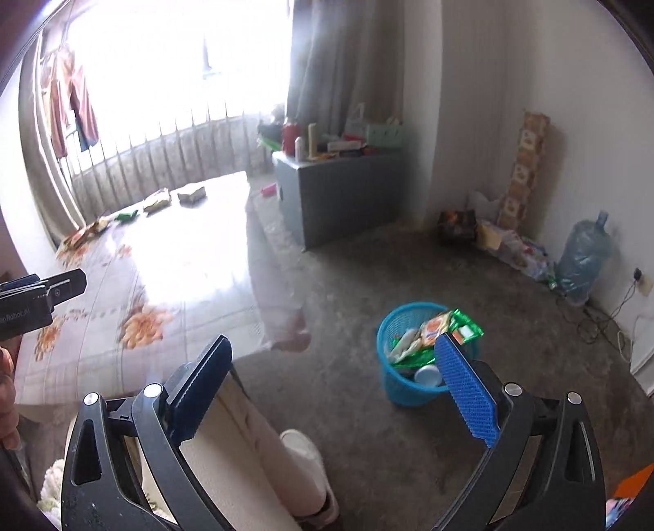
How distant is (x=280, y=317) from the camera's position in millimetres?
276

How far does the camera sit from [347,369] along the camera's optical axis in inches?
27.42

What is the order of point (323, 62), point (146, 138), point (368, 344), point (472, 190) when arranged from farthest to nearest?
1. point (146, 138)
2. point (472, 190)
3. point (323, 62)
4. point (368, 344)

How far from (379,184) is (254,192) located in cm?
101.9

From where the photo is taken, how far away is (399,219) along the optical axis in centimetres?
136.7

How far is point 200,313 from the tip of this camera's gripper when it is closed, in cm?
21.5

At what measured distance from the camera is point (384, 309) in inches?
34.36

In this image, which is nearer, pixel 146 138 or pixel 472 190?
pixel 472 190

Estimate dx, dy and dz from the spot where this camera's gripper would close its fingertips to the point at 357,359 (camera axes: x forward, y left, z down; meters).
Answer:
(0.593, -0.067, 0.235)

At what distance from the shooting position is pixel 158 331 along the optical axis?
0.803 feet

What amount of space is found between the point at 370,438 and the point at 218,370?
0.60 meters

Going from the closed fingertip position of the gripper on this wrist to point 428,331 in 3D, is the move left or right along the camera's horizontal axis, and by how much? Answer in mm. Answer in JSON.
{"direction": "right", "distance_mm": 231}

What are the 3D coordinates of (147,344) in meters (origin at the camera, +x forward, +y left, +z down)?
(0.229, 0.222, 0.090)

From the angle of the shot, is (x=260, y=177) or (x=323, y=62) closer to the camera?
(x=323, y=62)

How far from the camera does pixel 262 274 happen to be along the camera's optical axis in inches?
12.96

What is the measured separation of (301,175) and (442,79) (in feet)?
2.59

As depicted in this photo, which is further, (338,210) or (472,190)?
(472,190)

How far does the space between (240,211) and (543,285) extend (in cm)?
132.3

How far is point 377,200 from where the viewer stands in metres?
1.20

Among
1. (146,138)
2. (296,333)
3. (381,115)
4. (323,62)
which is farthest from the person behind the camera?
(146,138)

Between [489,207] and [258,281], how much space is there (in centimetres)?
133.7

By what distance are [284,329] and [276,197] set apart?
5.012ft

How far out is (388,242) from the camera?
1.19 metres

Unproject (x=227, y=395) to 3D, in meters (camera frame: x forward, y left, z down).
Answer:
(0.268, 0.135, 0.159)

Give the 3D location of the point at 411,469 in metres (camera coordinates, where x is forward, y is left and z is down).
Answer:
(0.456, -0.192, 0.497)

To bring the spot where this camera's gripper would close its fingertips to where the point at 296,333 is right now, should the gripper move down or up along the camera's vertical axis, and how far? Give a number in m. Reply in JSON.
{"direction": "down", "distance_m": 0.035}

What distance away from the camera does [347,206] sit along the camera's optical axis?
3.695 ft
